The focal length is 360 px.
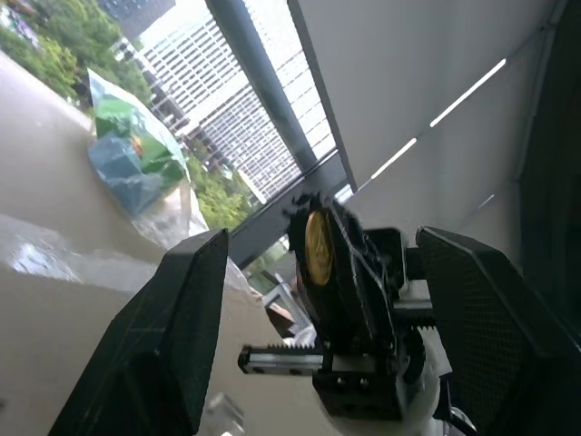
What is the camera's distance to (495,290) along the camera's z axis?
0.067 m

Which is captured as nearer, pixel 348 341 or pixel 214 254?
pixel 214 254

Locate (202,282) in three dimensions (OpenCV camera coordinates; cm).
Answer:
(-2.0, 1.4, 8.0)

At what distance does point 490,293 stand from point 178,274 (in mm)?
61

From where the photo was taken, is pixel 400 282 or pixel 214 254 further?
pixel 400 282

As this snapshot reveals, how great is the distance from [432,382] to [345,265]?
0.095 meters

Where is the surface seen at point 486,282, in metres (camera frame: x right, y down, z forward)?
(0.038, 0.012, 0.070)

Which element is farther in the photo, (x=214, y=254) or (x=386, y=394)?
(x=386, y=394)

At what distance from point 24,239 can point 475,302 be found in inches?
12.88

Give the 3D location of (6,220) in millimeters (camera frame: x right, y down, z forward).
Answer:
(-226, 1, 281)

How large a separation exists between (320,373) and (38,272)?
0.796ft

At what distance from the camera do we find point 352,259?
12.2cm

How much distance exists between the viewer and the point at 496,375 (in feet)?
0.216

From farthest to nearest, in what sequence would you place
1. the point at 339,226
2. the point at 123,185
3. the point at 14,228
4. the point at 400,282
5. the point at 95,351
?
the point at 123,185
the point at 14,228
the point at 400,282
the point at 339,226
the point at 95,351

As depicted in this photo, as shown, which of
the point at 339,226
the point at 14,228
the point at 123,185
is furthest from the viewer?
the point at 123,185

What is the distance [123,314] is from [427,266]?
0.078m

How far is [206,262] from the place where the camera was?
0.272 ft

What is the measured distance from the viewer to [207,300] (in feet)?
0.269

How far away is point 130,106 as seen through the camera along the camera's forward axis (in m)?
0.566

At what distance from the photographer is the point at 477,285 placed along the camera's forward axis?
0.237ft

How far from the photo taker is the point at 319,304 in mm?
127

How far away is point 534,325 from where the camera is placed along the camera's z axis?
2.37 inches

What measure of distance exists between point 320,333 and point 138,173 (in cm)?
45.1
